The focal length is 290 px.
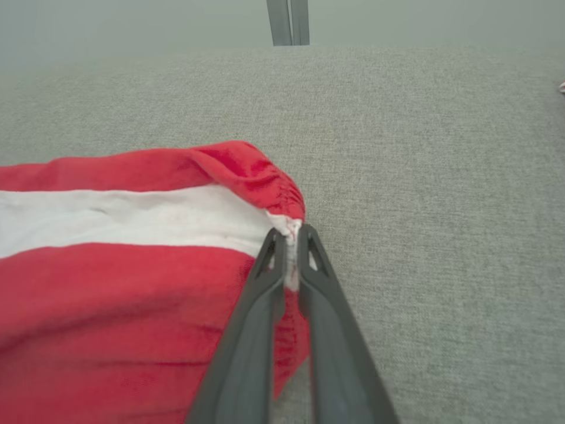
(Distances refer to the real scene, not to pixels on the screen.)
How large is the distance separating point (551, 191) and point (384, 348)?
0.12 meters

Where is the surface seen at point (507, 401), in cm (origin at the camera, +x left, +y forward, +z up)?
(-8.2, 10.3, -6.9)

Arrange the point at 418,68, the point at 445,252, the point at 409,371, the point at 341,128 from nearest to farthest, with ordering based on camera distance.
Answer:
the point at 409,371 → the point at 445,252 → the point at 341,128 → the point at 418,68

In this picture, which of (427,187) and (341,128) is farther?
(341,128)

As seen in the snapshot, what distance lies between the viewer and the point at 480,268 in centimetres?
13.0

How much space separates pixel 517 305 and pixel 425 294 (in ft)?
0.12

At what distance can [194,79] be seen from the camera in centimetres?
26.5

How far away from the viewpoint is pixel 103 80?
0.29 metres

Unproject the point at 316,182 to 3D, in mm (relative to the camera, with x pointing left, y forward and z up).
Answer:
(-20, 169, 17)

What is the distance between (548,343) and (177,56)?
1.213 feet

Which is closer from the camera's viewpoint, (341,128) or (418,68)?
(341,128)

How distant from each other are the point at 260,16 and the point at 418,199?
550mm

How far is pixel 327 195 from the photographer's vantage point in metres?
0.16

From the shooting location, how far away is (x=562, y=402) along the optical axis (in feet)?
0.33

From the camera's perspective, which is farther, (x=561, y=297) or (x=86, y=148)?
(x=86, y=148)

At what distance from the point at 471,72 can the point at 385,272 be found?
197mm

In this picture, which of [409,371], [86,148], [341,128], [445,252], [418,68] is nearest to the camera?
[409,371]

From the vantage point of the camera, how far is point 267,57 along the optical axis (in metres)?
0.28

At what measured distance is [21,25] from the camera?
2.115 ft

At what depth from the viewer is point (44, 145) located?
0.23 m

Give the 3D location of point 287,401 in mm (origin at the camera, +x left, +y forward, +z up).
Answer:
(-2, 110, -72)

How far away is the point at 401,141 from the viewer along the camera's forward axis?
18.2cm

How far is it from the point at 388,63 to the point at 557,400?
0.813 feet
